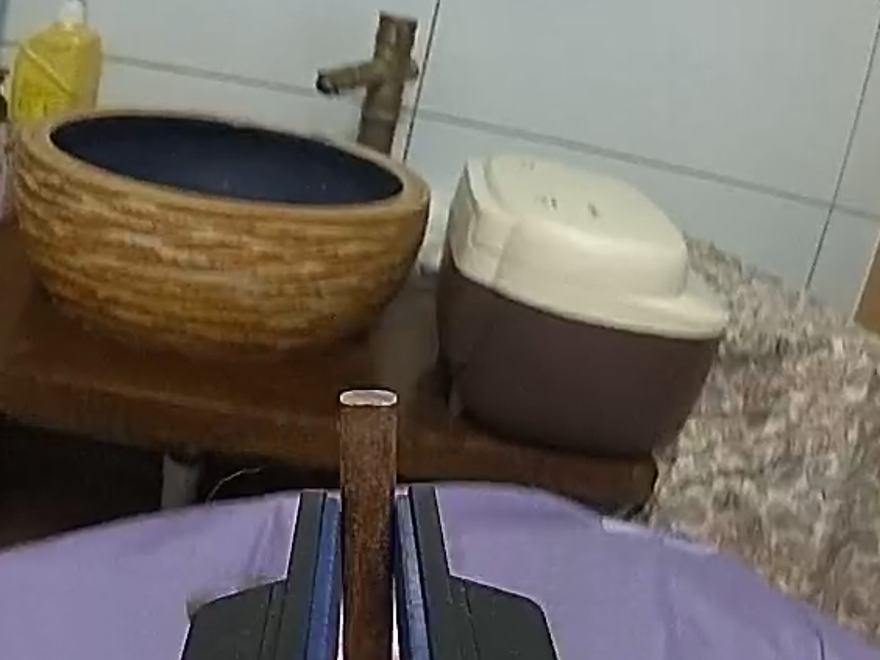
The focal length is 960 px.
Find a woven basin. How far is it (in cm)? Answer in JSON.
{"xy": [170, 230], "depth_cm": 70.6}
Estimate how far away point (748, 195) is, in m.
1.190
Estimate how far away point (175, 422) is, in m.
0.715
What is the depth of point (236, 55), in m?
1.092
